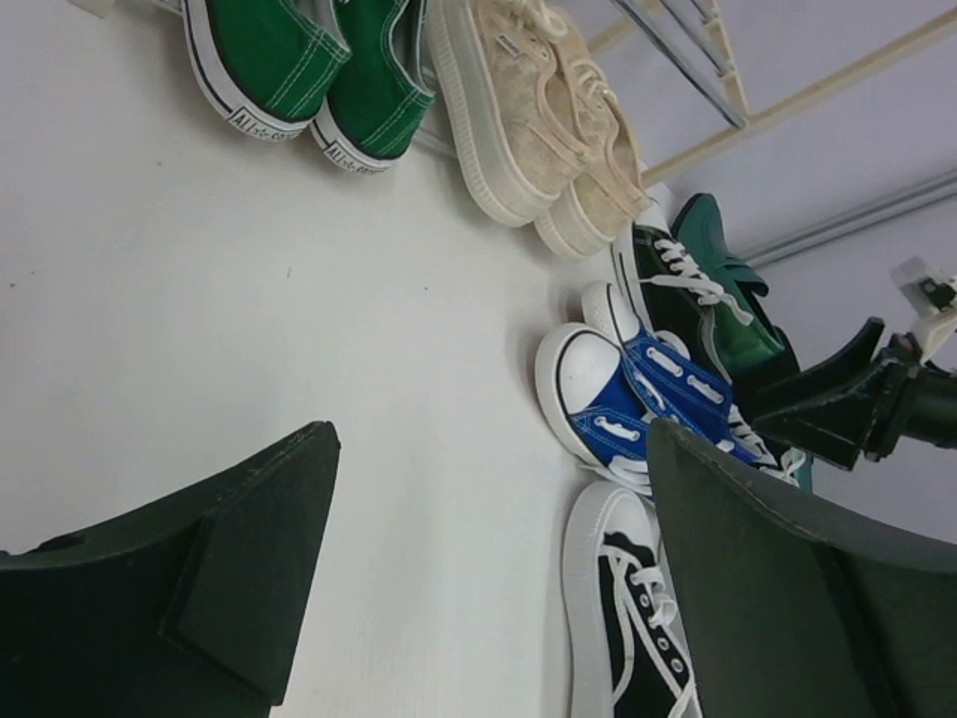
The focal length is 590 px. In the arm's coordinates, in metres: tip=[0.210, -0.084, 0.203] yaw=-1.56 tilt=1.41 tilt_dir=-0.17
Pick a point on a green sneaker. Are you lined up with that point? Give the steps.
Green sneaker: at (266, 59)
Spot straight below the gripper: (189, 528)
Gap right in the picture ≈ -0.041 m (as if seen from straight overhead; perspective puts the point's pixel right of the landing spot)
Gap up in the picture ≈ 0.213 m
Picture right, in the arm's axes = (cos(yaw), sin(yaw)) = (cos(-1.56), sin(-1.56)) = (0.011, -1.000)
Picture up, in the arm's axes = (-sin(yaw), cos(yaw)) = (1.000, 0.011)
Move = gap right * picture right + gap up * picture up = -0.041 * (0.011, -1.000) + 0.213 * (1.000, 0.011) = (0.213, 0.043) m
New position = tip + move = (0.210, -0.084) + (0.213, 0.043) = (0.423, -0.041) m
Length of the move = sqrt(0.213^2 + 0.043^2) = 0.217 m
Lined up (within 0.02 m)? 0.217 >= 0.02, so no
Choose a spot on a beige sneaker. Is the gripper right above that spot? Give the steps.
Beige sneaker: at (513, 103)
Spot straight below the gripper: (189, 528)
Gap right in the picture ≈ 0.127 m
Gap up in the picture ≈ 0.310 m
Picture right, in the arm's axes = (cos(yaw), sin(yaw)) = (cos(-1.56), sin(-1.56)) = (0.011, -1.000)
Picture up, in the arm's axes = (-sin(yaw), cos(yaw)) = (1.000, 0.011)
Move = gap right * picture right + gap up * picture up = 0.127 * (0.011, -1.000) + 0.310 * (1.000, 0.011) = (0.311, -0.124) m
New position = tip + move = (0.210, -0.084) + (0.311, -0.124) = (0.521, -0.208) m
Length of the move = sqrt(0.311^2 + (-0.124)^2) = 0.335 m
Lined up (within 0.02 m)? 0.335 >= 0.02, so no
